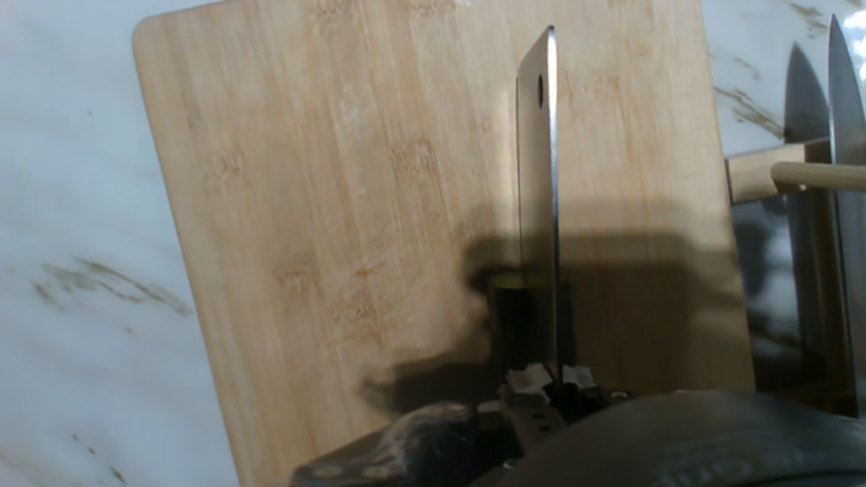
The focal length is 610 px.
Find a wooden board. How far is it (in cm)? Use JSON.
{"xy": [332, 102], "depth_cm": 25.9}
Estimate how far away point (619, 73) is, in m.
0.25
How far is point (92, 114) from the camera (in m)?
0.28
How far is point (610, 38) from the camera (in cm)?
25.1
